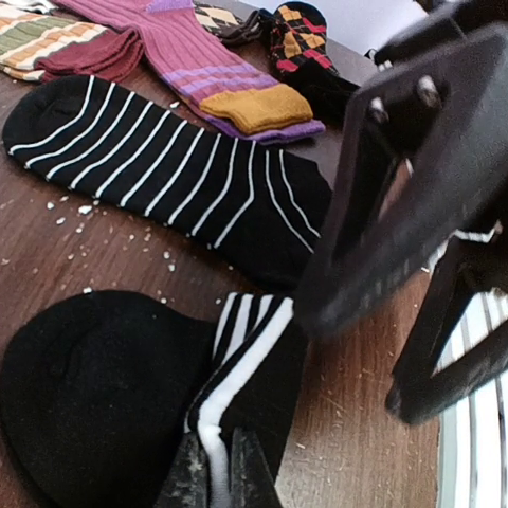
Quick one: tapping the black knit white-cuffed ankle sock located at 105,373 to move it farther from the striped sock located at 253,201. left or right side, as seen in the image?
right

With y measured upward from the image's bottom edge, is the y of the tan sock located at 272,108 less than the y of the striped sock located at 253,201?
no

If the rule is 'grab the tan sock located at 272,108 unless it is closer to the camera than the black knit white-cuffed ankle sock located at 105,373', should the tan sock located at 272,108 be grabbed?
yes

Sweeping across the image from its left edge, which of the black knit white-cuffed ankle sock located at 105,373 or the striped sock located at 253,201 would the gripper draw level with first?
the black knit white-cuffed ankle sock

